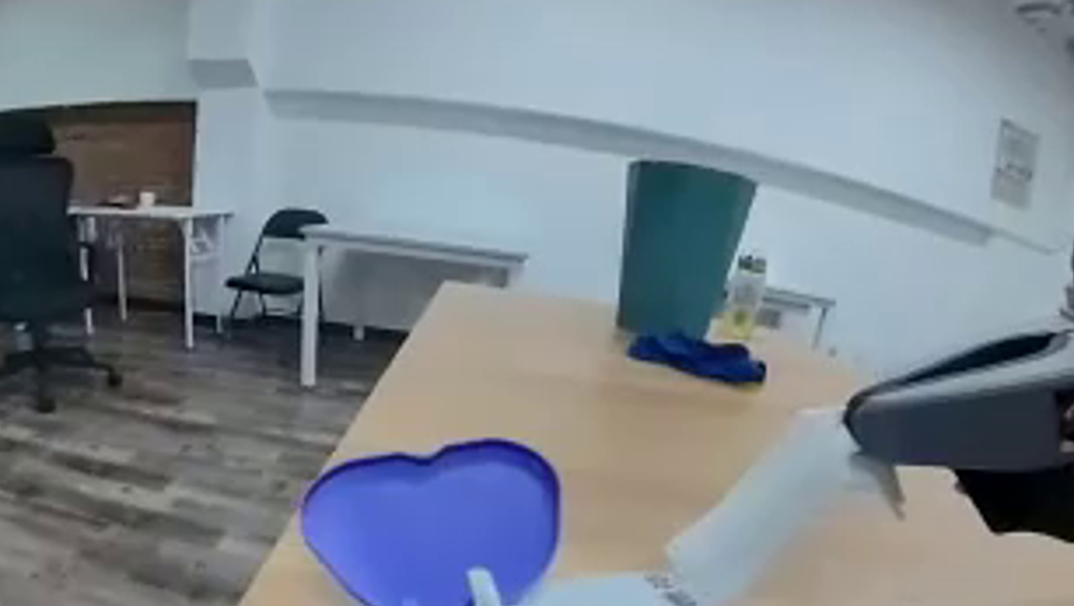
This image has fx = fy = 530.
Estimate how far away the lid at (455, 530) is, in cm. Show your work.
Real span ≈ 9.7 cm
Endpoints: (316, 554), (558, 514)
Span in pixels = sqrt((558 - 316)^2 + (554 - 514)^2) = 245 px
Depth = focal length * real span / span in pixels = 530 * 9.7 / 245 = 21.0 cm
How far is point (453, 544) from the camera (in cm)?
20.2
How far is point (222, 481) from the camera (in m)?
1.605
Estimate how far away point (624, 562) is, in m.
0.279
